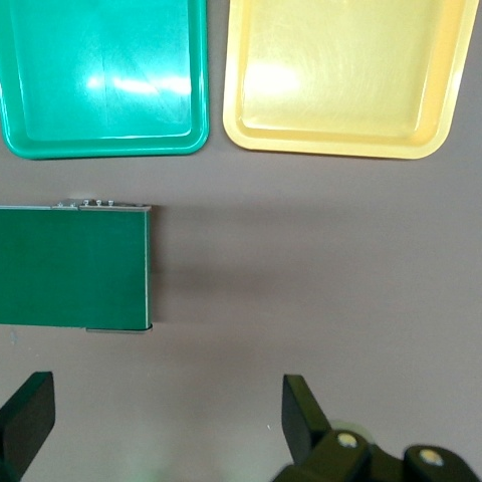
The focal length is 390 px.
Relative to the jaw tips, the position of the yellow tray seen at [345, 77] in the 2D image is higher.
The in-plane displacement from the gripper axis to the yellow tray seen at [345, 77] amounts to 19.1 cm right and 22.1 cm up.
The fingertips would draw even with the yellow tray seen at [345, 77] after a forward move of 32.3 cm.
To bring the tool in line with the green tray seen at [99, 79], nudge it left.
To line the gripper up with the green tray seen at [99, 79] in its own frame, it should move 10.5 cm left and 22.2 cm up.
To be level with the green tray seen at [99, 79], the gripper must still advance 33.9 cm.
